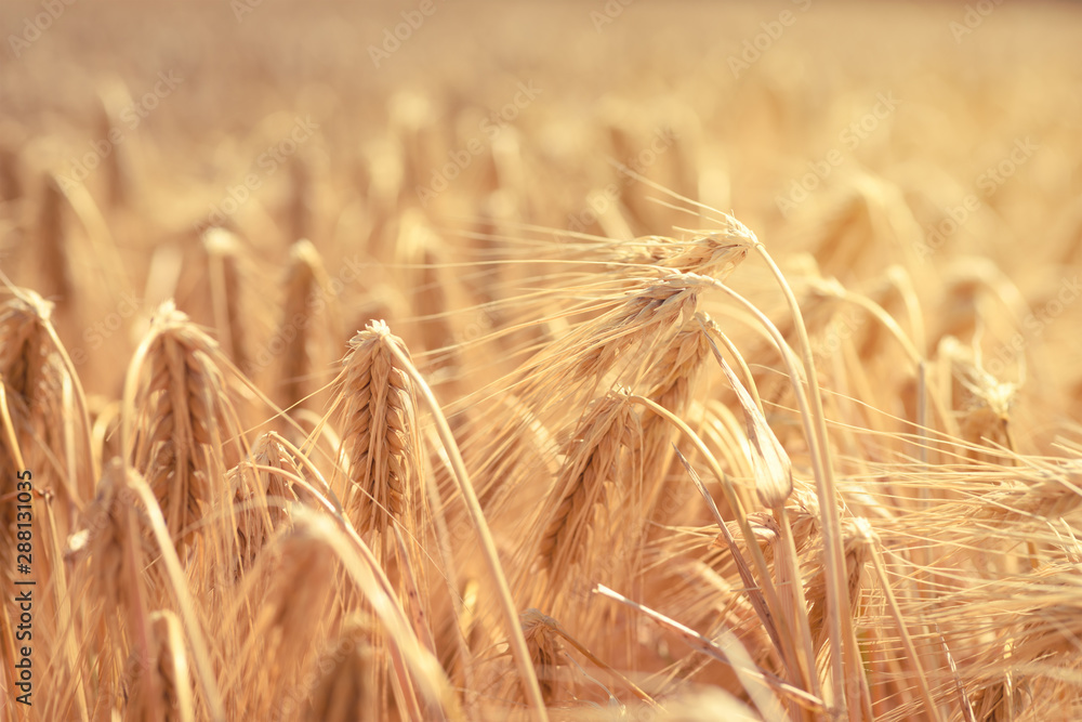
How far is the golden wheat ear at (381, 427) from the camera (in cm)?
108.4
